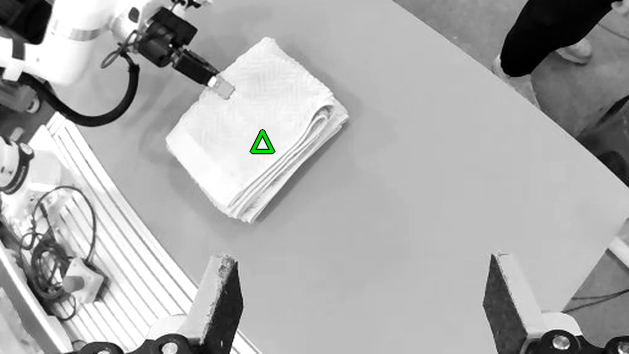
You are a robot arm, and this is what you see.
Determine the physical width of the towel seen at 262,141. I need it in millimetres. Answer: approximately 252 mm
